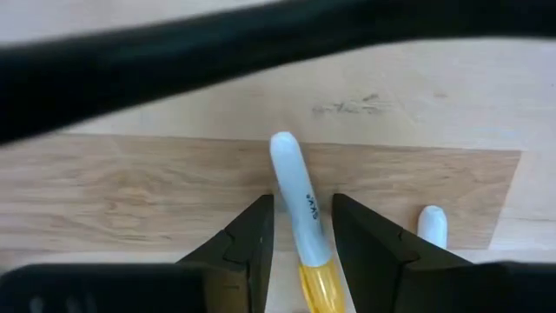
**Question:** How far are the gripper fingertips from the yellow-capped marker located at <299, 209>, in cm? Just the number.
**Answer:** 1.3

